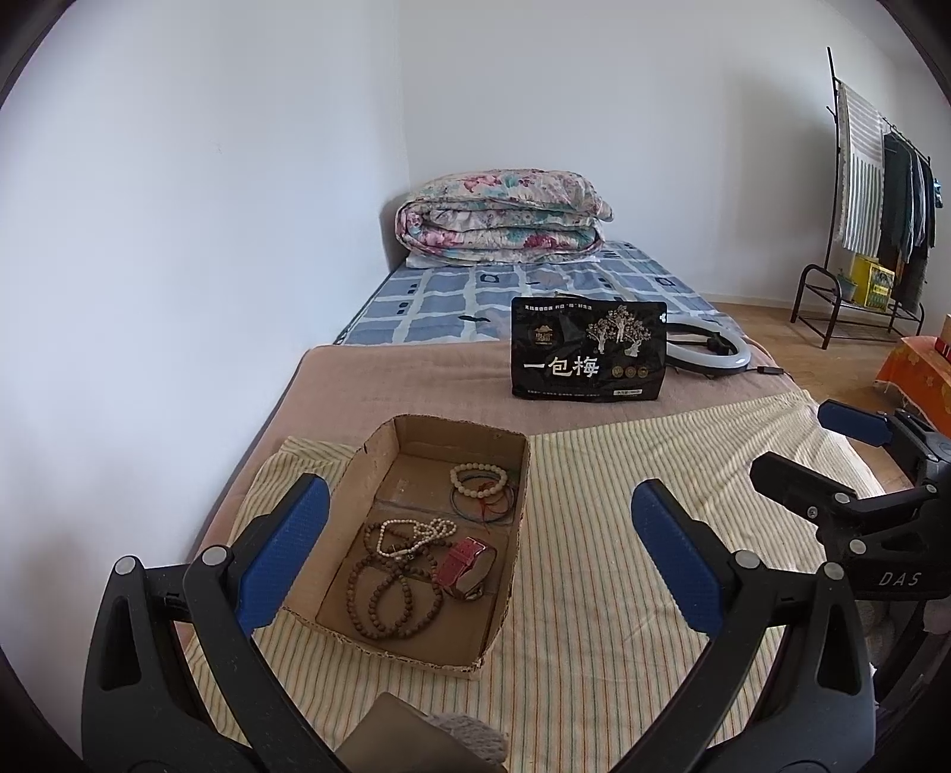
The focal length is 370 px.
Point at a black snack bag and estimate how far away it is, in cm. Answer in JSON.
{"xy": [589, 351], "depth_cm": 51.8}
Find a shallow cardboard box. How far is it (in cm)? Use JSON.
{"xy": [381, 452], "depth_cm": 40.7}
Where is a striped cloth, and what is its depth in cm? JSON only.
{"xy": [594, 536], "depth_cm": 33.8}
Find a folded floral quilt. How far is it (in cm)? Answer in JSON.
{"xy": [499, 216], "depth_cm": 114.5}
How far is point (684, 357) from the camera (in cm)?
57.0
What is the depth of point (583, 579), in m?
0.30
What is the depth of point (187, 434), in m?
0.34
